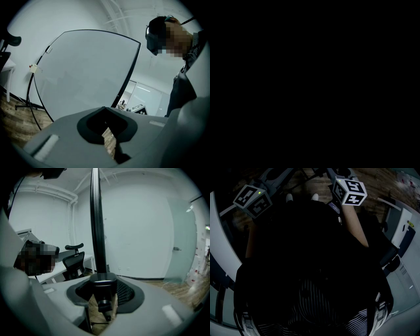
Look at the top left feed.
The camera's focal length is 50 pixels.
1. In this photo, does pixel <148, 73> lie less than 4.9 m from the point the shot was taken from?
Yes
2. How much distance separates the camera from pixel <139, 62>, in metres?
Approximately 2.39 m
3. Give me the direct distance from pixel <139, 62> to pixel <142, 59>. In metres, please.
Approximately 0.25 m
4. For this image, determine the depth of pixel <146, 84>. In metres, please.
Approximately 1.96 m
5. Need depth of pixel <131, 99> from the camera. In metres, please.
Approximately 2.09 m
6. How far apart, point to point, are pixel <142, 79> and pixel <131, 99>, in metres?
Approximately 1.18 m
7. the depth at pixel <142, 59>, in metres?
Approximately 2.15 m
